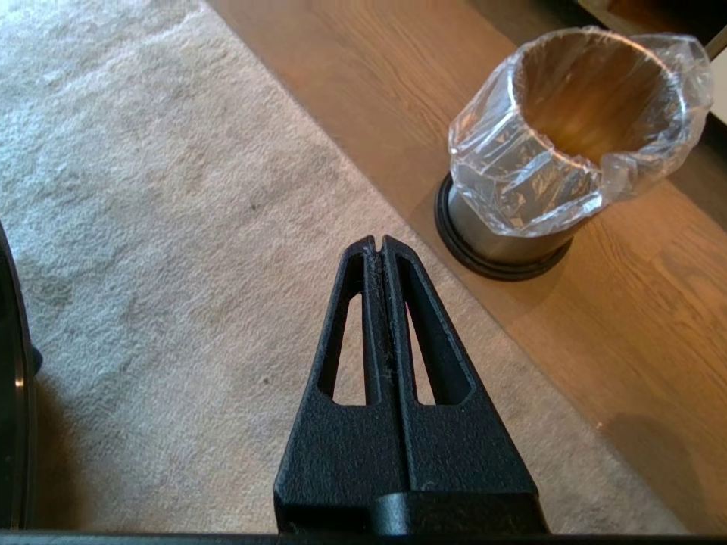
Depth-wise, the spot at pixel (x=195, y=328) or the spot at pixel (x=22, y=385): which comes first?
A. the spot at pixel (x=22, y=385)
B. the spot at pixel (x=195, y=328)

A

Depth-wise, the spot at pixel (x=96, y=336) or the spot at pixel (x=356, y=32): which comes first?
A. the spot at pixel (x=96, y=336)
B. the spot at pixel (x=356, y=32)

A

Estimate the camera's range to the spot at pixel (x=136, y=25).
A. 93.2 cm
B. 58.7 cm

A

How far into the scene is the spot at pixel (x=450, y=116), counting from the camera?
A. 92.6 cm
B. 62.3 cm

A

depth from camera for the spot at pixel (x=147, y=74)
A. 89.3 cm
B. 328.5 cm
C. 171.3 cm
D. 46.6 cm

A

